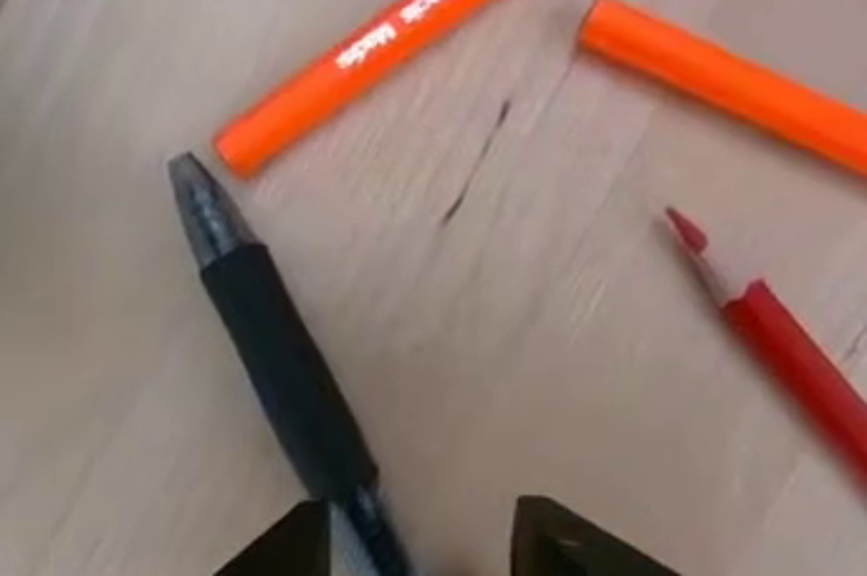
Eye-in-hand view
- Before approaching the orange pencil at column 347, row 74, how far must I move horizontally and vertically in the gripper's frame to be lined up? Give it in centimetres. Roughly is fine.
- Left by 1 cm, up by 6 cm.
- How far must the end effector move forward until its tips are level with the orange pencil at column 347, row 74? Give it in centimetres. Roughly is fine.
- Around 3 cm.
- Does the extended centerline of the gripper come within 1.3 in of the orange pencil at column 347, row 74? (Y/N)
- N.
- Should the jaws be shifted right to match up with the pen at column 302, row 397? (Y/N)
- N.
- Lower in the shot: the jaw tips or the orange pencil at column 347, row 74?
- The jaw tips.
